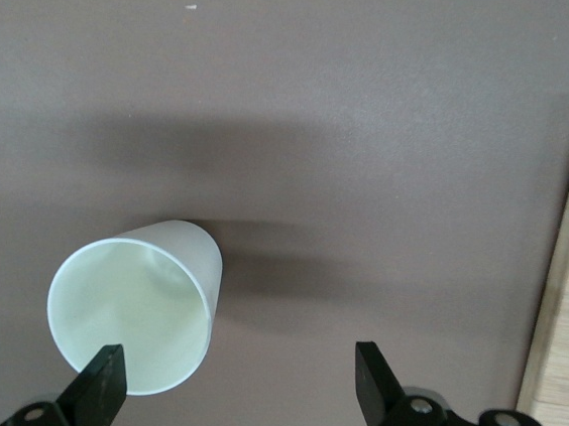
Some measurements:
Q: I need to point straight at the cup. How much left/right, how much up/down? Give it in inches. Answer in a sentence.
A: Aligning the claw with the cup in the end effector's frame takes 2.6 inches left and 0.0 inches up.
